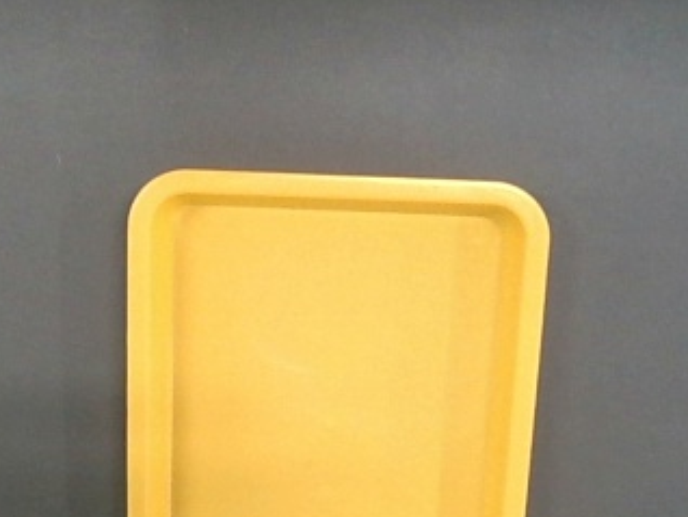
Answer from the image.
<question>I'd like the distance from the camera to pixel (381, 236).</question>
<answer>55.5 cm.</answer>
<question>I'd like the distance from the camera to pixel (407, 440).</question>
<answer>57.1 cm.</answer>
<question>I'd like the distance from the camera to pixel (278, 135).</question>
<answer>54.8 cm.</answer>
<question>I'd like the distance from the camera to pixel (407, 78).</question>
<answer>54.8 cm.</answer>
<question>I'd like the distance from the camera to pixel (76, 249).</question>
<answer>55.1 cm.</answer>
